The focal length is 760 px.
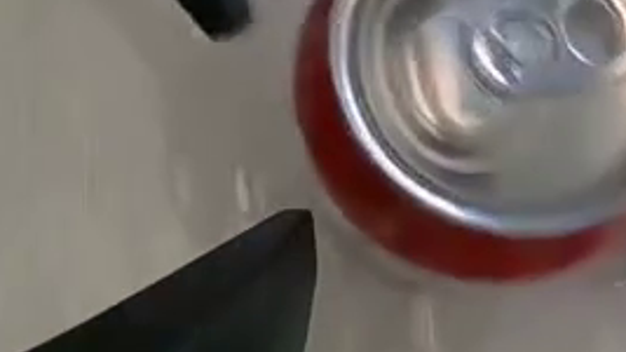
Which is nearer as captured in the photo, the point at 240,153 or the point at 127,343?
the point at 127,343

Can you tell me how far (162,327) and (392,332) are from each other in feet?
0.50

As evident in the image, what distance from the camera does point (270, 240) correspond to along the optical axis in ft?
0.31

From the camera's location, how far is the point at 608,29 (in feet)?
0.34

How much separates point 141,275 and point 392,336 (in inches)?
2.82

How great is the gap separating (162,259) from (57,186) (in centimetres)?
3.7

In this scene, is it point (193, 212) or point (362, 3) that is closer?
point (362, 3)

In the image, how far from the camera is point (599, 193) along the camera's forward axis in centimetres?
10.1

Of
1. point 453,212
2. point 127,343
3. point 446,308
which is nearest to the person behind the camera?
point 127,343

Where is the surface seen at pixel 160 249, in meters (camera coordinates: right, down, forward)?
(-0.041, 0.020, 0.227)

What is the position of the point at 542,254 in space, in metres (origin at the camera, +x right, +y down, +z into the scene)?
(0.032, 0.011, 0.103)

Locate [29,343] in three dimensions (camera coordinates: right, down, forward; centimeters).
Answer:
(-7.3, 4.4, 22.5)

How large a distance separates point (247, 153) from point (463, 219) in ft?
0.45

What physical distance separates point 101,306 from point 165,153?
0.147 feet

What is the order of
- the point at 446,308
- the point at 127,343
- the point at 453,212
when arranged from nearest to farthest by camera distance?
1. the point at 127,343
2. the point at 453,212
3. the point at 446,308

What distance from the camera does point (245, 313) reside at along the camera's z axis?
0.08 meters

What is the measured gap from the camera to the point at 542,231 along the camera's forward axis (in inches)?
3.95

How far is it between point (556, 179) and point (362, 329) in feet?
0.41

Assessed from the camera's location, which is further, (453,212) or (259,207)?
(259,207)

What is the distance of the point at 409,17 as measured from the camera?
0.11 m

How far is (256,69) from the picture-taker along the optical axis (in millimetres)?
235

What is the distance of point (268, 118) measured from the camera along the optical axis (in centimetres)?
23.2

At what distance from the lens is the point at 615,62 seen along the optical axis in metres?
0.10
